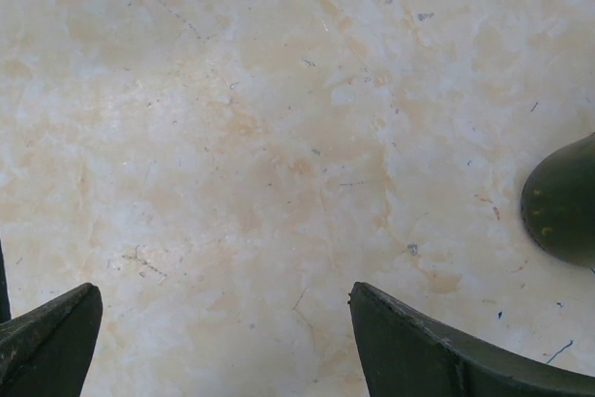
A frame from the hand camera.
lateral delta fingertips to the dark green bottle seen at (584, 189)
17.1 cm right, roughly.
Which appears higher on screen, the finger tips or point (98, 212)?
In the picture, point (98, 212) appears higher than the finger tips.
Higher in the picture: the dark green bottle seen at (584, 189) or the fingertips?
In the picture, the dark green bottle seen at (584, 189) appears higher than the fingertips.
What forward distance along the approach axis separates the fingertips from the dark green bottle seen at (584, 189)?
6.3 cm in the pointing direction.
